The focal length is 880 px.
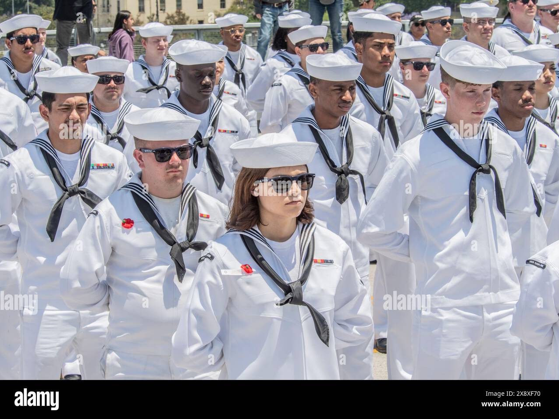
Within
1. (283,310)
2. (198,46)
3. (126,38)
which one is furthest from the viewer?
(126,38)

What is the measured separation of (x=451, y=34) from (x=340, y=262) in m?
13.5

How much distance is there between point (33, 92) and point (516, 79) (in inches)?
217

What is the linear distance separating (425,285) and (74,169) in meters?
2.39

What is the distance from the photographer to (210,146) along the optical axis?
686 cm

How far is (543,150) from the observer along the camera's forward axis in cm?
670

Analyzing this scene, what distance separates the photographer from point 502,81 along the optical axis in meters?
6.28

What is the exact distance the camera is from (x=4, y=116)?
24.4 ft

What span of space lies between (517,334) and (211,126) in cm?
355

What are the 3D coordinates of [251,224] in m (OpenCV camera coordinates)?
(-0.13, 0.07, 4.11)

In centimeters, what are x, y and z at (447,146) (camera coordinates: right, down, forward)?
(95, -36, 497)

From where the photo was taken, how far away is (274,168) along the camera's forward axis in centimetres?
409

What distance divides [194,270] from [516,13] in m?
8.00

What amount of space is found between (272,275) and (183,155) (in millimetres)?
1149

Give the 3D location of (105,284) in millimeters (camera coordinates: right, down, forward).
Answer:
(-947, 406, 4760)

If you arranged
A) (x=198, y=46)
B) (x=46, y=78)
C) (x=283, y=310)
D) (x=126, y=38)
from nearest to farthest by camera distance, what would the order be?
(x=283, y=310) → (x=46, y=78) → (x=198, y=46) → (x=126, y=38)

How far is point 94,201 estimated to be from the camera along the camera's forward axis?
18.5ft

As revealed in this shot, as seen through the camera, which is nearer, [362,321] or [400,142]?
[362,321]

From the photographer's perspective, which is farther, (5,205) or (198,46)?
(198,46)

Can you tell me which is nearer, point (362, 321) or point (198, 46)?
point (362, 321)

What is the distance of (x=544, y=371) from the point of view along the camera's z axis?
219 inches

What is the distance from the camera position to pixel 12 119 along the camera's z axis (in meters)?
7.49

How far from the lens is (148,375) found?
4.70 m
